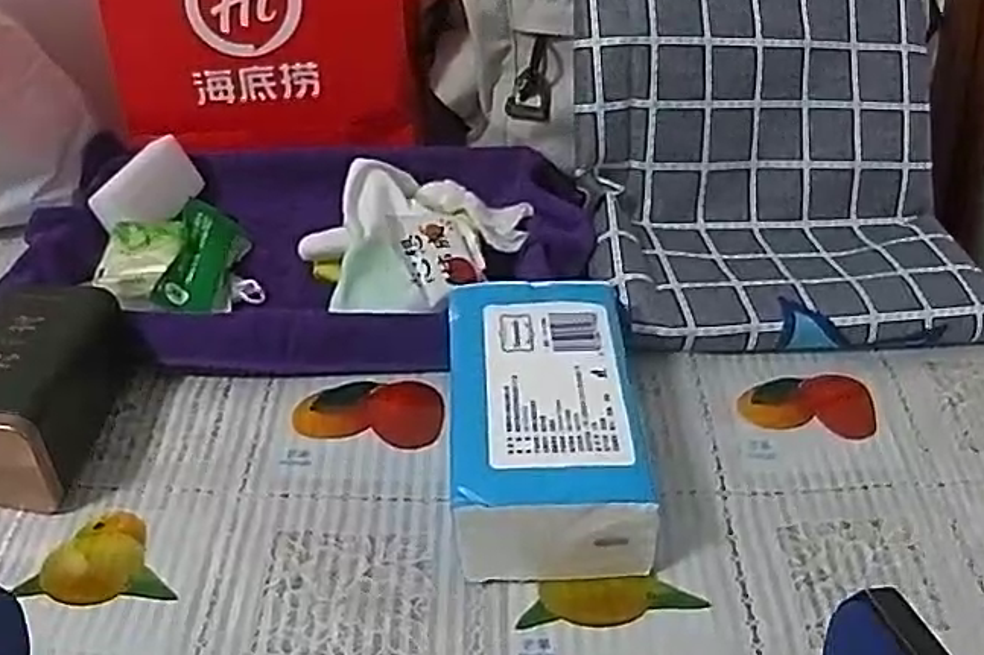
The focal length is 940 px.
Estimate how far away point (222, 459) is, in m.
0.491
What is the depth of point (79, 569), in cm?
43.3
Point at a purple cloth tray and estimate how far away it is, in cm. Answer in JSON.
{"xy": [277, 196], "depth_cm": 69.0}
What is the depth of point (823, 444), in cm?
47.2
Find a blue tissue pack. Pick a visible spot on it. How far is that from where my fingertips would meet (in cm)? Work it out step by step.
Where the fingertips would meet: at (435, 579), depth ≈ 12.9 cm
Blue tissue pack: at (548, 423), depth ≈ 41.9 cm
Ahead = object depth - fingertip depth = 41.9 - 12.9 = 29.0 cm
Right of the fingertips ≈ 5.3 cm
Down from the fingertips ≈ 0.9 cm
Straight-line distance = sqrt(ahead^2 + right^2 + down^2) = sqrt(29.0^2 + 5.3^2 + 0.9^2) = 29.5 cm
